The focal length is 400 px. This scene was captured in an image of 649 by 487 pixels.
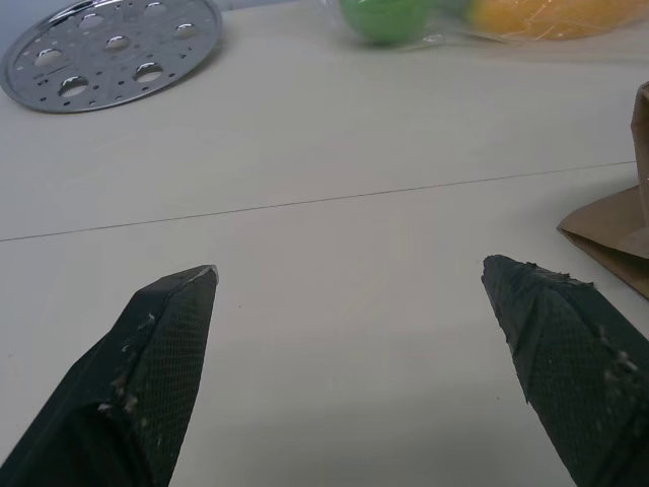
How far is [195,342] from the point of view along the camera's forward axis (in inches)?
3.31

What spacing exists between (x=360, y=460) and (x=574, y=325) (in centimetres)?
6.0

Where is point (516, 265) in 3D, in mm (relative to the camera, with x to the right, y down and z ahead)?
(43, 4, 91)

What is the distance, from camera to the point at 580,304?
69 millimetres

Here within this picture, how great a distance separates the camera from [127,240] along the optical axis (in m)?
0.224

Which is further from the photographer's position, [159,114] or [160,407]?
[159,114]

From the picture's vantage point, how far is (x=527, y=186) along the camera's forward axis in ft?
0.712

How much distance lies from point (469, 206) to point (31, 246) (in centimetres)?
24.7

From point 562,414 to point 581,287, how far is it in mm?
23

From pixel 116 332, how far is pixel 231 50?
39.8 centimetres

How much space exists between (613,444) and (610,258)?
0.147m

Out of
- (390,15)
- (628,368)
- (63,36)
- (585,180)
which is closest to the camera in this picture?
(628,368)

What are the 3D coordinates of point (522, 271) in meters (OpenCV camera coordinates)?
(0.043, 0.005, 0.087)

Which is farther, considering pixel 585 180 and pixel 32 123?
pixel 32 123

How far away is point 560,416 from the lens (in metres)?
0.073

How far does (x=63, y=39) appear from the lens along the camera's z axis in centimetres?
43.1

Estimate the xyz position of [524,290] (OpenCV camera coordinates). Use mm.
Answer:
(41, 9, 83)

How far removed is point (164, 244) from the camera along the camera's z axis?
0.218 metres

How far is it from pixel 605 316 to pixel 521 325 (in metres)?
0.019

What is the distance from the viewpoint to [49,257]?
0.730 ft

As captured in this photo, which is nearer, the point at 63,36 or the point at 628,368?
the point at 628,368

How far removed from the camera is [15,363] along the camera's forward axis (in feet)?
0.568

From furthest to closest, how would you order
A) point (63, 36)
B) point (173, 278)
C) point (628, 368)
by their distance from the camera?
point (63, 36), point (173, 278), point (628, 368)
